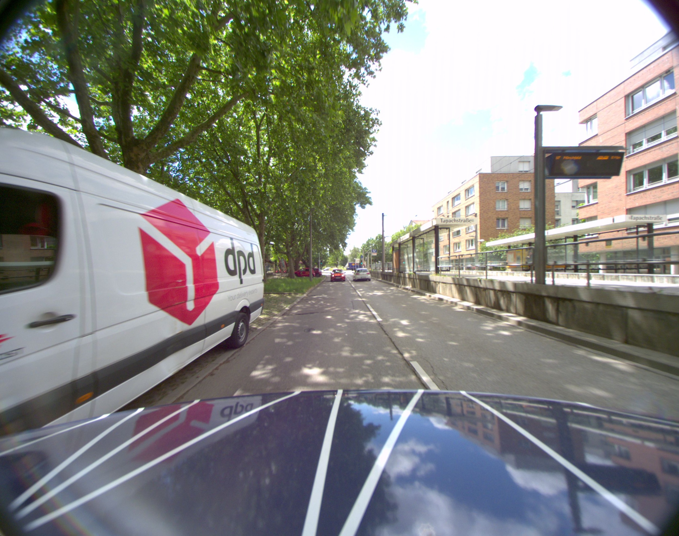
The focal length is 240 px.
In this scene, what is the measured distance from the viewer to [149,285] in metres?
2.47

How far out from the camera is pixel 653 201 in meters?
15.8

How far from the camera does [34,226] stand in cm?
159

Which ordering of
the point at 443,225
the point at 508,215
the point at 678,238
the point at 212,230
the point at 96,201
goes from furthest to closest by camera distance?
1. the point at 508,215
2. the point at 678,238
3. the point at 443,225
4. the point at 212,230
5. the point at 96,201

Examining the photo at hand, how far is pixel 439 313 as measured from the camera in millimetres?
8195

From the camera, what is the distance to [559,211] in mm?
36654

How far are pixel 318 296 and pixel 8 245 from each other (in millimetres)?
12526

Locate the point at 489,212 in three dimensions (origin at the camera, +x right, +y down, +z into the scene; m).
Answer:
(21.92, -8.63, 35.14)

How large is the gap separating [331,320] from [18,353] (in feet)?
21.6

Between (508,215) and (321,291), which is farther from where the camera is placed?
(508,215)

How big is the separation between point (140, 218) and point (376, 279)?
26.1 meters

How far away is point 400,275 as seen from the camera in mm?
18092

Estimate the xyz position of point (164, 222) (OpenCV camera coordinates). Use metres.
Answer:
(-2.08, -0.57, 2.81)

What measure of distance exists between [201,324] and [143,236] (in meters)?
1.40

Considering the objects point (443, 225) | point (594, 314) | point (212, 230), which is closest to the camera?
point (212, 230)

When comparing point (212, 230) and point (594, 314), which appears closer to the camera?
point (212, 230)

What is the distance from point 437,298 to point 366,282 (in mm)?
14165

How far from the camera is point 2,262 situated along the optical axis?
1641mm

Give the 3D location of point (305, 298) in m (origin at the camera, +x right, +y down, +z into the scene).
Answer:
(-2.00, 1.57, 13.37)

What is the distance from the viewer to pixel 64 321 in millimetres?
1684

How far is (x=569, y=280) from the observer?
43.9 feet

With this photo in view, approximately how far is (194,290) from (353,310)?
6785mm

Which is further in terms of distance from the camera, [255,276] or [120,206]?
[255,276]
